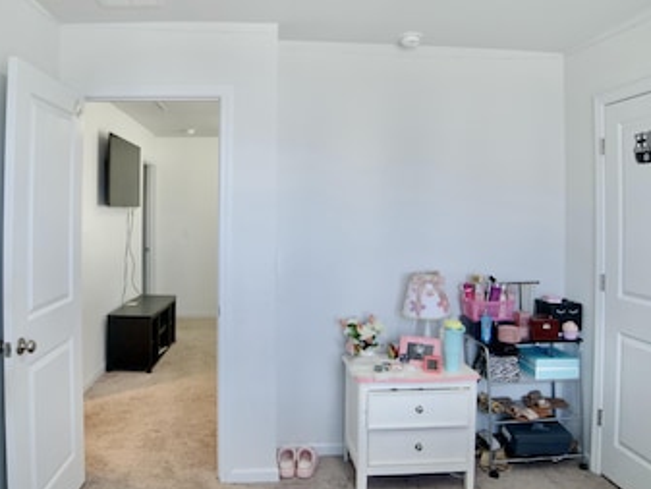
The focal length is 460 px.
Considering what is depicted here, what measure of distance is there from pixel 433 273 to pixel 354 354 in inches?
25.5

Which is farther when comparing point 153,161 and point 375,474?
point 153,161

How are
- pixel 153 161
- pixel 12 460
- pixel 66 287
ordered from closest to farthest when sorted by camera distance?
pixel 12 460 < pixel 66 287 < pixel 153 161

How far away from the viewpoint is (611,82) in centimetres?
262

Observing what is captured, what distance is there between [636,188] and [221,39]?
7.41 feet

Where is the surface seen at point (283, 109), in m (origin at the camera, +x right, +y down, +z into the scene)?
(-0.27, -0.81, 2.69)

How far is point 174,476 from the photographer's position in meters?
2.47

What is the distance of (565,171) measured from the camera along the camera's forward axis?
9.82 feet

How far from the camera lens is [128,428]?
3.00m

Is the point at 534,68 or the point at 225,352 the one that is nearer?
the point at 225,352

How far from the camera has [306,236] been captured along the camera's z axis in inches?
108

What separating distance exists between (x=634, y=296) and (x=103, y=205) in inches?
156

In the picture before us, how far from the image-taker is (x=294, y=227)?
2.74 meters

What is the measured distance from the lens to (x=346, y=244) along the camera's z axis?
2798mm

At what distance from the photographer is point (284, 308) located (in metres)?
2.74

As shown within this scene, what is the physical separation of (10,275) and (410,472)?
207cm

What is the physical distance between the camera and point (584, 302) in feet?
9.37

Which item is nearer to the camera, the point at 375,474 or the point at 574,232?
the point at 375,474

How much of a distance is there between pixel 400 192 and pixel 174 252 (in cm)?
437

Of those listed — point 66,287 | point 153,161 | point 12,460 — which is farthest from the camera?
point 153,161

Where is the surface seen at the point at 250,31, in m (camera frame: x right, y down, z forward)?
(-0.41, -1.13, 2.37)

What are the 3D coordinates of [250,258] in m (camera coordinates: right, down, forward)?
(-0.42, 0.07, 2.44)

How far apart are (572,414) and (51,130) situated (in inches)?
127
